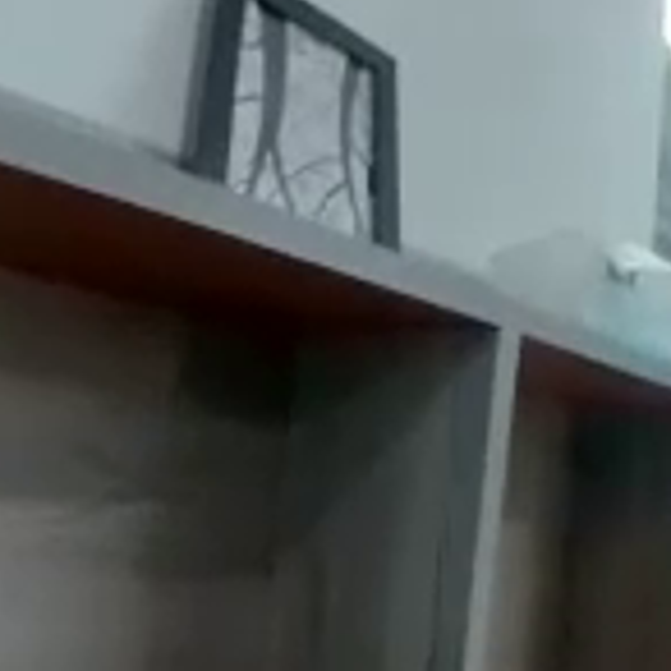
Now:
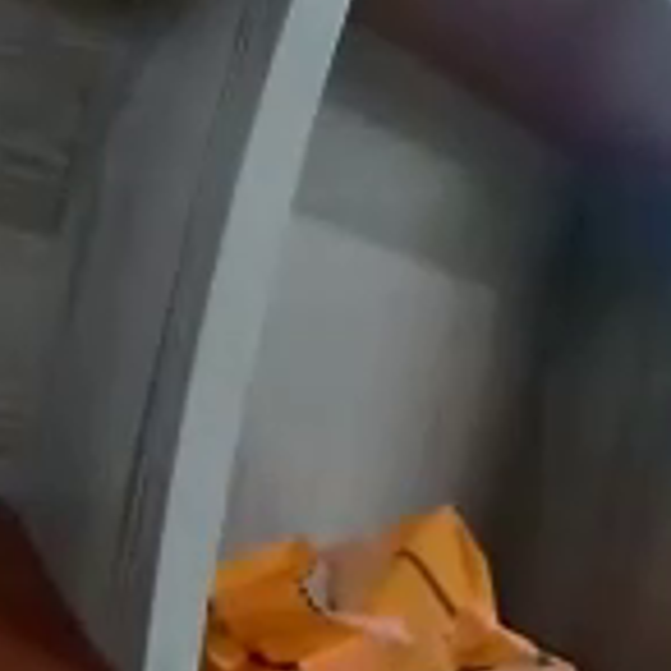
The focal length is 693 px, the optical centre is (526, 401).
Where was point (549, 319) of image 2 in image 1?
[570, 529]
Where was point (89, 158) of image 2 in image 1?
[294, 533]
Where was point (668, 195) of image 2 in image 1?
[648, 433]
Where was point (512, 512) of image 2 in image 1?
out of view
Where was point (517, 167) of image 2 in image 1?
[536, 430]
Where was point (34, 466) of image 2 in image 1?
out of view
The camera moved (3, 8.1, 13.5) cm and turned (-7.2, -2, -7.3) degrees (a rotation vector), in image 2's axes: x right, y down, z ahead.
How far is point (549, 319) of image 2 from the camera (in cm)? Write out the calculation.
In image 1: (570, 529)
Lens distortion: small
Without the rotation = (570, 529) rotated by (7.2, 2, 7.3) degrees = (583, 447)
Disparity in y = 447 - 319 = 128 px
Pixels from centre = 447 - 401 = 46 px
Depth = (focal length * move down - pixels from centre * move ahead) / disparity = (693 * 8.1 - 46 * 13.5) / 128 = (5613.3 - 621) / 128 = 4992.3 / 128 = 39.0 cm
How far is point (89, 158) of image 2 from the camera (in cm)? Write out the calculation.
In image 1: (294, 533)
Lens distortion: too large to triangulate
Estimated depth: about 18.2 cm
